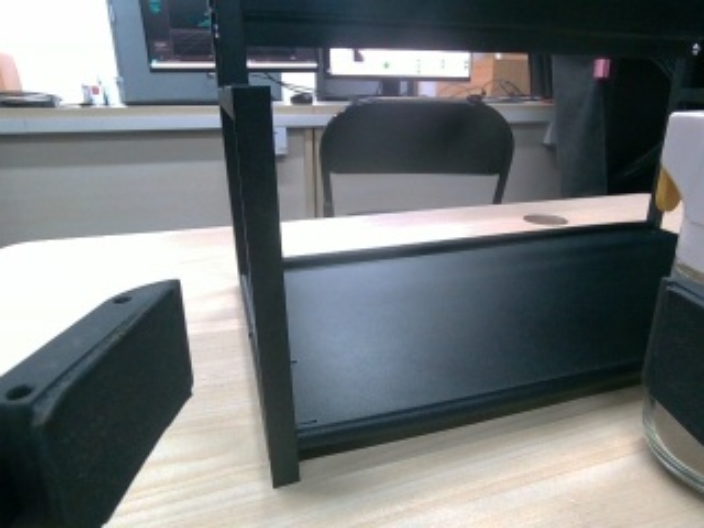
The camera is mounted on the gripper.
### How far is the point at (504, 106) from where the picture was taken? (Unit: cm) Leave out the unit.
170

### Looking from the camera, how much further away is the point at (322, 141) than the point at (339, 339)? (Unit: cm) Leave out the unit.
83

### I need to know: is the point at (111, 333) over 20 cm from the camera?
nope

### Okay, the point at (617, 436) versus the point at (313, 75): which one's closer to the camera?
point at (617, 436)

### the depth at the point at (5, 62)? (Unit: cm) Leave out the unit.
297

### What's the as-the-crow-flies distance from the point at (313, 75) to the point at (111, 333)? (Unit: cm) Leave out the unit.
198

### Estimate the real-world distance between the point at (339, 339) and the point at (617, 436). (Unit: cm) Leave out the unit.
15

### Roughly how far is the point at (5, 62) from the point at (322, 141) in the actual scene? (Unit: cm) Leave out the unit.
291

